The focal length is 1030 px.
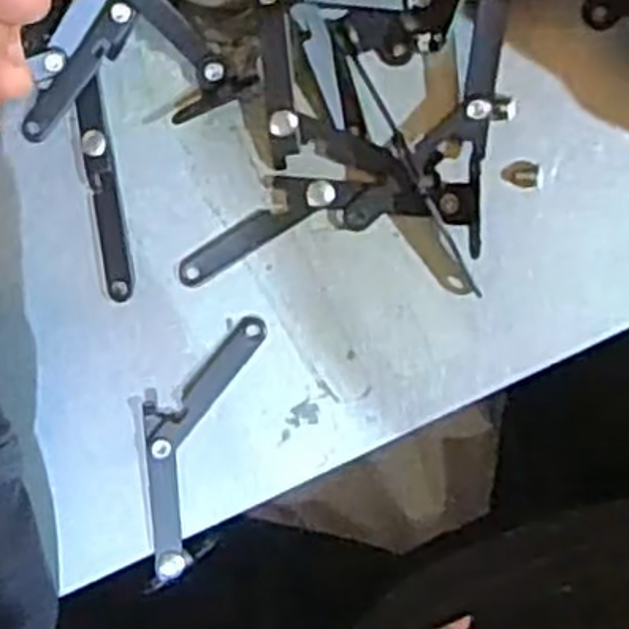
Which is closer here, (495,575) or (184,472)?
(184,472)

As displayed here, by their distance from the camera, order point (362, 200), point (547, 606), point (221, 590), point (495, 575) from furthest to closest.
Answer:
point (221, 590), point (495, 575), point (547, 606), point (362, 200)

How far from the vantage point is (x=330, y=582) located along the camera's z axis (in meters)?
0.52

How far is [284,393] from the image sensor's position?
0.31m

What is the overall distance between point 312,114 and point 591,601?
0.20m

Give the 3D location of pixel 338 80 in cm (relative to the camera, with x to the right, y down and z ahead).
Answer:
(0.6, -6.9, 30.1)

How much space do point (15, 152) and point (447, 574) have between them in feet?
0.86

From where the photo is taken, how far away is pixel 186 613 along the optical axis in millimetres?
503

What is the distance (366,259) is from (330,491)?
1.196 ft

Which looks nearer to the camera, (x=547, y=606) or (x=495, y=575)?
(x=547, y=606)

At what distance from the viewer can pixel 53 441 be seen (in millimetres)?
316

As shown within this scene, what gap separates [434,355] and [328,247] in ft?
0.14

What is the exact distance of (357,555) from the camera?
51.9 centimetres

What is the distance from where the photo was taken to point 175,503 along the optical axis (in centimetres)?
31.5

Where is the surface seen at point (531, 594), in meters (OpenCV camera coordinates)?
(0.078, 0.103, 0.399)

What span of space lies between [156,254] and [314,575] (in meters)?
0.26

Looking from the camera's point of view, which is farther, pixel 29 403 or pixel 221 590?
pixel 221 590

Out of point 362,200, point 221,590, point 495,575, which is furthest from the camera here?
point 221,590

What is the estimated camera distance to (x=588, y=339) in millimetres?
308

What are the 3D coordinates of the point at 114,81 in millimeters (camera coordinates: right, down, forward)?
(-61, -71, 305)

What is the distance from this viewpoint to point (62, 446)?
316 mm

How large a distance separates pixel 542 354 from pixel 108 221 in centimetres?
13.4

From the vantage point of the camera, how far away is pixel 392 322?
310 mm
